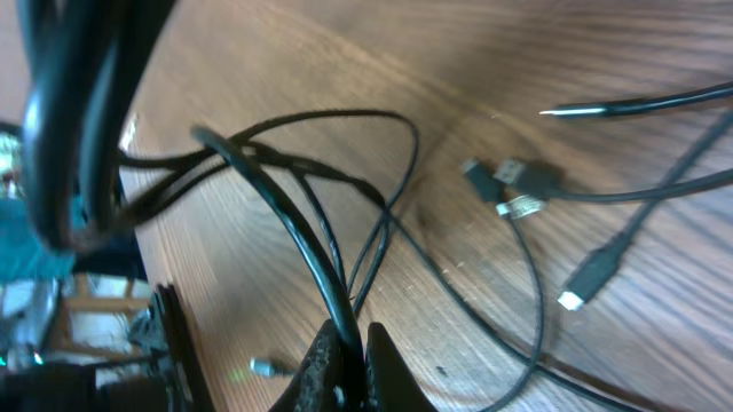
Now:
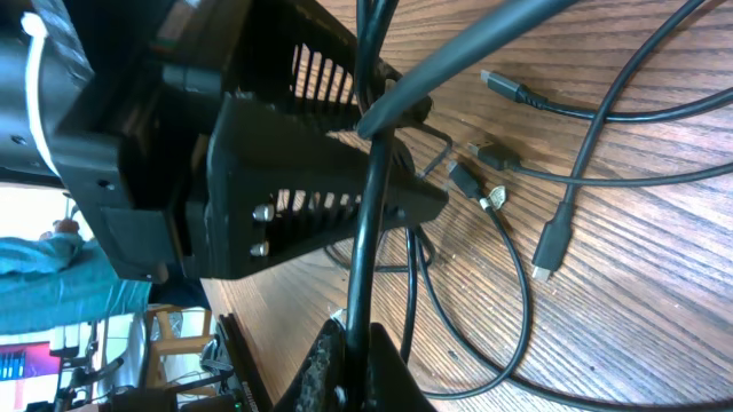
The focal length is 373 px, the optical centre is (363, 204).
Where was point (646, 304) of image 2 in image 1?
[687, 354]
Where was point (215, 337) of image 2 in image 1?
[149, 307]
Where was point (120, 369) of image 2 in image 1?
[20, 322]
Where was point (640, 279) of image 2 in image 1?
[687, 326]
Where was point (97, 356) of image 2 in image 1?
out of view
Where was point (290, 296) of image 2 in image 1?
[247, 276]
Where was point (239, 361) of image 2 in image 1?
[176, 339]
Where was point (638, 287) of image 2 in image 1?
[680, 334]
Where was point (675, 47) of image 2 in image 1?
out of view
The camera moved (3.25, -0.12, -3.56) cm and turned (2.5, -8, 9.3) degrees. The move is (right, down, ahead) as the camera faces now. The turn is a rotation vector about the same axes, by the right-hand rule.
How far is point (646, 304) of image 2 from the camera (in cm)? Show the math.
In image 1: (687, 354)
Lens distortion: small
Without the rotation = (687, 354) rotated by (-2.5, 8, -9.3) degrees = (826, 329)
Shift in x = 826 - 646 = 180 px
Pixels from centre = 826 - 363 = 463 px
Depth = (focal length · move right - pixels from centre · move ahead) / shift = (373 · 3.25 - 463 · (-3.56)) / 180 = (1212.25 - (-1648.28)) / 180 = 2860.53 / 180 = 15.9 cm
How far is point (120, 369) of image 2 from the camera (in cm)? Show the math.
In image 1: (20, 322)
Lens distortion: small
Without the rotation = (20, 322) rotated by (-2.5, 8, -9.3) degrees = (123, 372)
Shift in x = 123 - 120 = 3 px, too small to triangulate
Depth by eye ≈ 173.7 cm
